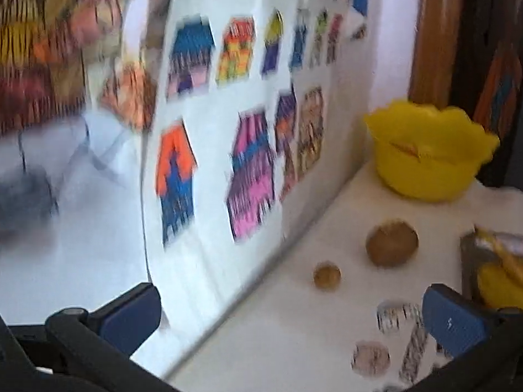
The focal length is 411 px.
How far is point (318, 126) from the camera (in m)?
0.497
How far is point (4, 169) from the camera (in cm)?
14.1
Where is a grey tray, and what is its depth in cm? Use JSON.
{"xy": [473, 252], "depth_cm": 49.5}
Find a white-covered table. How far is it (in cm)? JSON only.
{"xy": [321, 334], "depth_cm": 36.2}
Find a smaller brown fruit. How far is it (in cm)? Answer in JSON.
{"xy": [327, 276], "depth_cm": 41.7}
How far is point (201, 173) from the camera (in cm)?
28.8
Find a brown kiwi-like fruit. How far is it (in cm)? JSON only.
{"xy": [391, 243], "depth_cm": 45.4}
